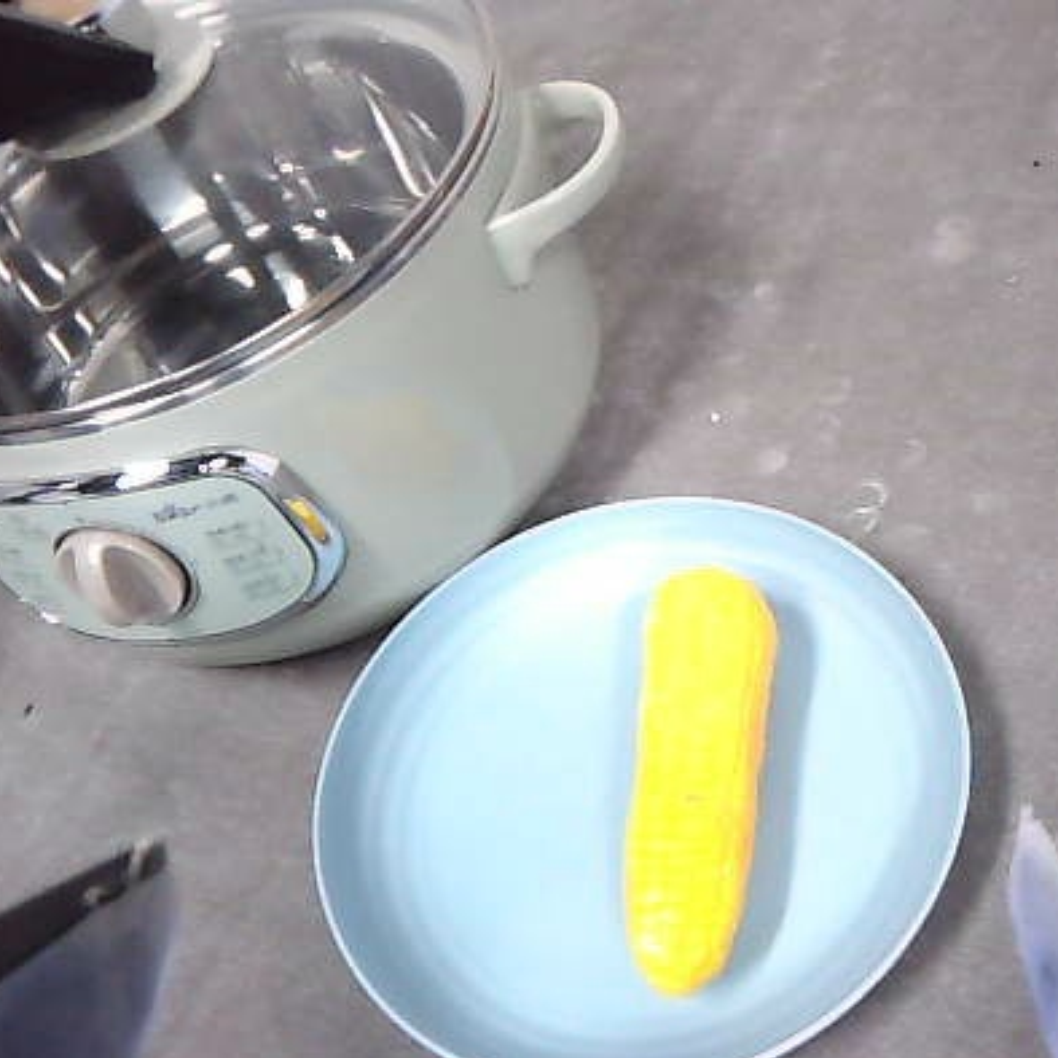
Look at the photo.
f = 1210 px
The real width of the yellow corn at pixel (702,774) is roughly 35 millimetres.
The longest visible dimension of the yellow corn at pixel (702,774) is 129 millimetres.
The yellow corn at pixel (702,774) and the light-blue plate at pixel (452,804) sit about 95 millimetres from each other.
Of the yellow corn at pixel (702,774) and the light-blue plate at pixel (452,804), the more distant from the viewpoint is the light-blue plate.
